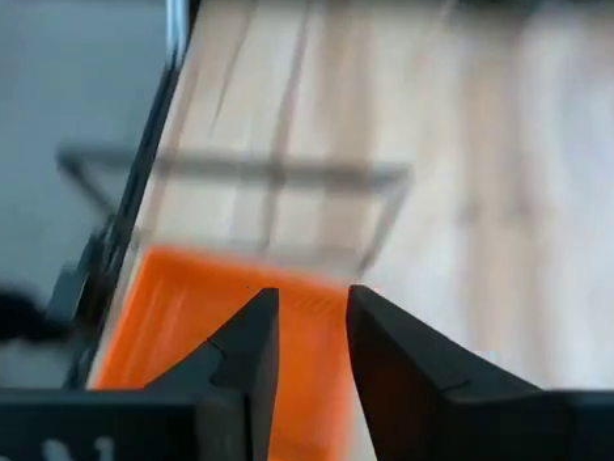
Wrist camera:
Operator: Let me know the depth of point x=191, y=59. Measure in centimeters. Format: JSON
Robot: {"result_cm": 49.5}
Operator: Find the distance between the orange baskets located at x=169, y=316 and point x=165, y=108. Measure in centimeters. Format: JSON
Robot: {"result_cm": 24.8}
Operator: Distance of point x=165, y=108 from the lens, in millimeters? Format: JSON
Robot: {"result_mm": 465}
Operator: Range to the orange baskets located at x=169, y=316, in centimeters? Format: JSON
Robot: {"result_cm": 33.4}
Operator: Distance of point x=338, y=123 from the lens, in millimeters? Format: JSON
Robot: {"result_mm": 453}
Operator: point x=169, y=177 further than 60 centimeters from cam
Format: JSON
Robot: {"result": false}
